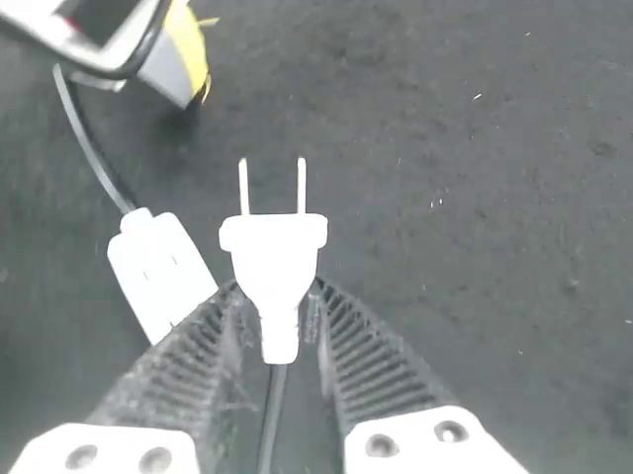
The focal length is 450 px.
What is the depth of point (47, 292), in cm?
18.0
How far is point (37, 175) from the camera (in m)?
0.19
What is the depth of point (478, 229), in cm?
22.8
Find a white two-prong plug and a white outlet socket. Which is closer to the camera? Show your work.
White two-prong plug: pixel (272, 257), depth ≈ 10.6 cm
White outlet socket: pixel (158, 272), depth ≈ 18.4 cm
Comparison: 10.6 < 18.4
Answer: white two-prong plug
